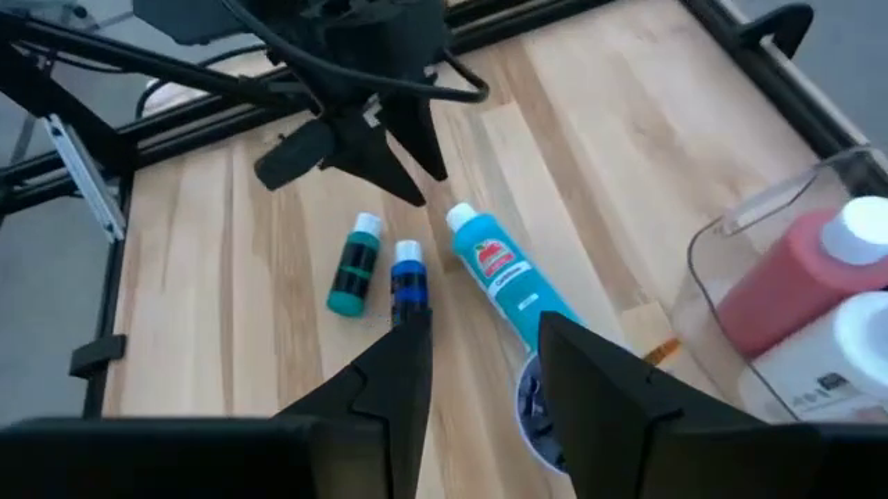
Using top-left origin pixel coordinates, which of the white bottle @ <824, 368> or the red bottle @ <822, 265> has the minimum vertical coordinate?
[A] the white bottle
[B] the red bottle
B
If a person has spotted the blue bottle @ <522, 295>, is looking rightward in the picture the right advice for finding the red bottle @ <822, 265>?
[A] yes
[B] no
A
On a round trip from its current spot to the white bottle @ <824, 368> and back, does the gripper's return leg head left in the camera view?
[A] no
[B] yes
B
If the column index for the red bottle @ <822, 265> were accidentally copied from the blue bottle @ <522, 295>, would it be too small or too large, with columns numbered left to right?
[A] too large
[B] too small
B
